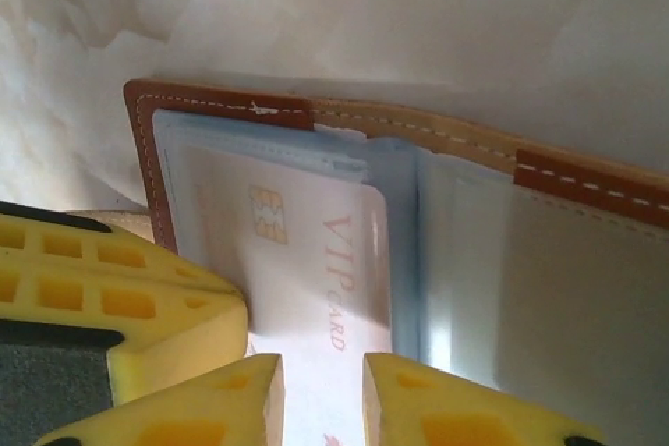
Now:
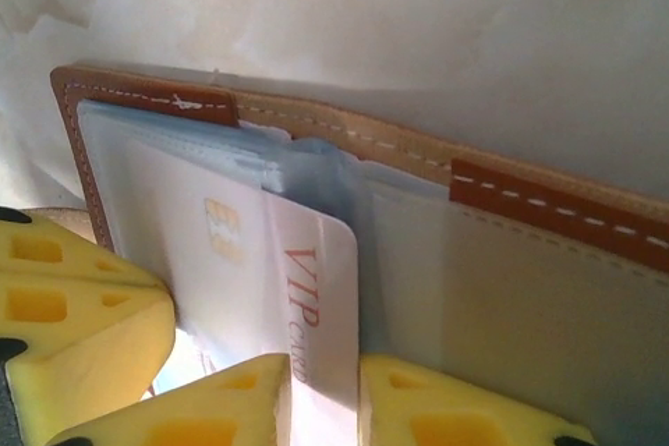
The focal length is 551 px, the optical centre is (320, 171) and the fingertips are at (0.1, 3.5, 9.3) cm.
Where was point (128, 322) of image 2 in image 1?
[210, 323]
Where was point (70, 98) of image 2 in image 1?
[142, 107]
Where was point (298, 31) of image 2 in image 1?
[380, 43]
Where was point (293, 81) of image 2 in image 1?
[372, 87]
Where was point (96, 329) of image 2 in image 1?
[183, 328]
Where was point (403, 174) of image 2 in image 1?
[472, 165]
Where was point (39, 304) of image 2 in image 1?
[131, 303]
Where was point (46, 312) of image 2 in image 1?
[137, 310]
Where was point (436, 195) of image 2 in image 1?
[501, 182]
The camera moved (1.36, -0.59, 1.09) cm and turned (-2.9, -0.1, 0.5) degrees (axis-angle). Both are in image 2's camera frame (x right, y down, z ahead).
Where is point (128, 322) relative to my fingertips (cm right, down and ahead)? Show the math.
In image 1: (210, 323)
Lens distortion: small
Without the rotation = (210, 323) rotated by (2.9, 0.1, -0.5) degrees = (214, 294)
Disparity in x = 214 - 128 = 86 px
Pixels from centre = 214 - 320 = -106 px
Depth = (focal length * move right - pixels from centre * move ahead) / disparity = (551 * 1.36 - (-106) * 1.09) / 86 = (749.36 - (-115.54)) / 86 = 864.9 / 86 = 10.1 cm
Right of the camera = (x - centre x) * depth / focal length = (128 - 320) * 10.1 / 551 = -3.5 cm
Down from the camera = (y - centre y) * depth / focal length = (322 - 171) * 10.1 / 551 = 2.8 cm
Offset = (right, down, depth) - fingertips = (-3.5, 2.8, 10.1) - (0.1, 3.5, 9.3) = (-3.6, -0.7, 0.8) cm
Between the fingers? maybe
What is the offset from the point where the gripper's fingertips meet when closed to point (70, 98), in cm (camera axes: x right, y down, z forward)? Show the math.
In image 1: (142, 107)
Lens distortion: small
Without the rotation = (142, 107) rotated by (2.9, 0.1, -0.5) degrees = (141, 80)
Disparity in x = 141 - 70 = 71 px
Pixels from centre = 141 - 320 = -179 px
Depth = (focal length * move right - pixels from centre * move ahead) / disparity = (551 * 1.36 - (-179) * 1.09) / 71 = (749.36 - (-195.11)) / 71 = 944.47 / 71 = 13.3 cm
Right of the camera = (x - centre x) * depth / focal length = (70 - 320) * 13.3 / 551 = -6.0 cm
Down from the camera = (y - centre y) * depth / focal length = (98 - 171) * 13.3 / 551 = -1.8 cm
Offset = (right, down, depth) - fingertips = (-6.0, -1.8, 13.3) - (0.1, 3.5, 9.3) = (-6.1, -5.3, 4.0) cm
Between the fingers? no
